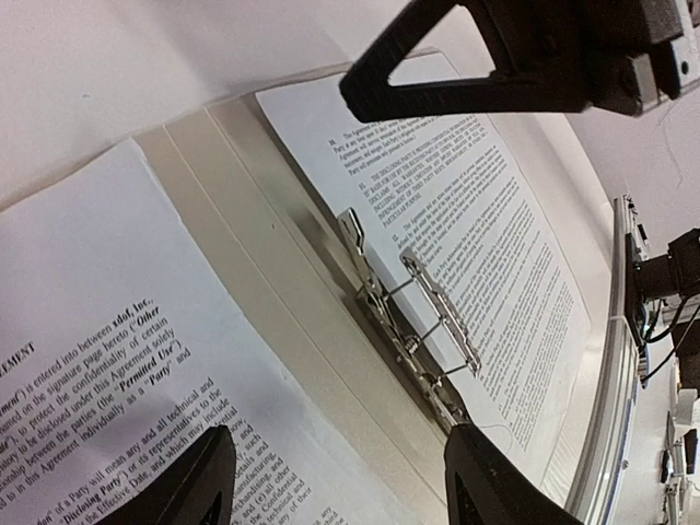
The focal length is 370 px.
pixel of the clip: column 441, row 301
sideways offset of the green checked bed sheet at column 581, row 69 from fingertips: Green checked bed sheet not visible
